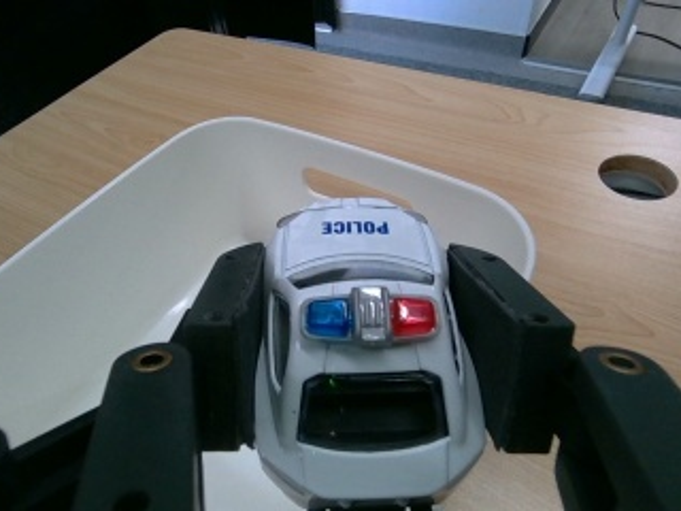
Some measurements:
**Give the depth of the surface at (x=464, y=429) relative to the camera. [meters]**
0.080 m, roughly.

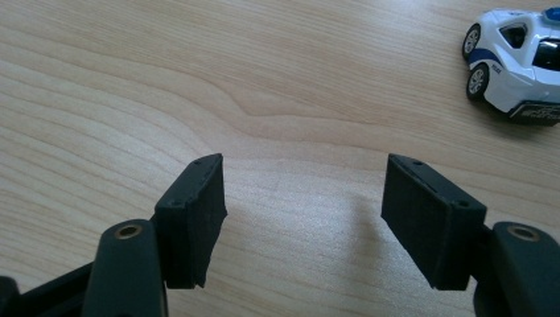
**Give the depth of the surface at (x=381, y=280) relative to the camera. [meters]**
0.106 m, roughly.

